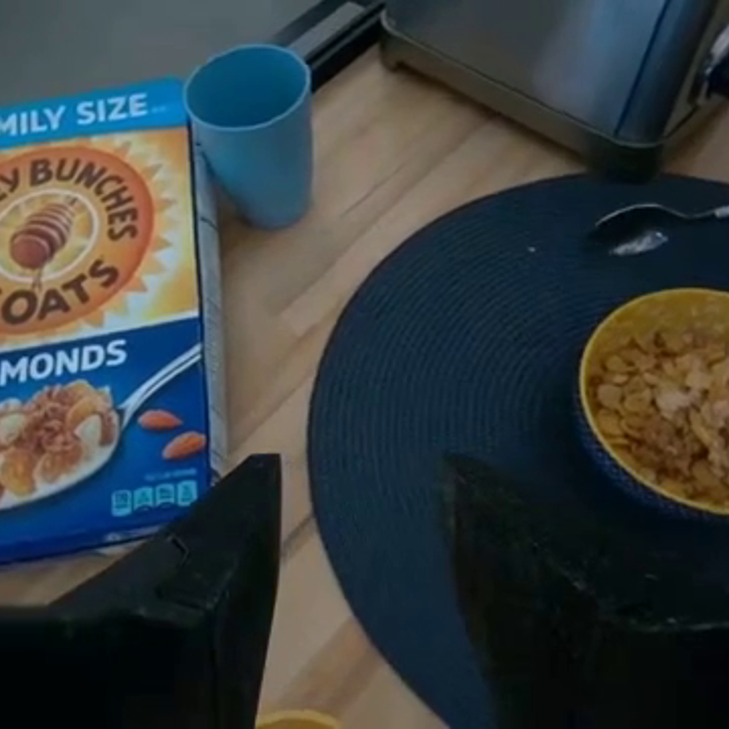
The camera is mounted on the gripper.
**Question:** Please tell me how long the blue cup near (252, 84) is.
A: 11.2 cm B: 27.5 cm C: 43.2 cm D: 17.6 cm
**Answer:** A

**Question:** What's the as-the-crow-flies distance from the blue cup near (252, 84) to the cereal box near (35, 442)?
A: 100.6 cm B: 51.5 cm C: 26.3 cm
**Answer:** C

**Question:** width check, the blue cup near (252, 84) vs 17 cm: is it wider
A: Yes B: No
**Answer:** B

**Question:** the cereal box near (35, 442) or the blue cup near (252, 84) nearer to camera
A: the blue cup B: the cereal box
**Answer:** B

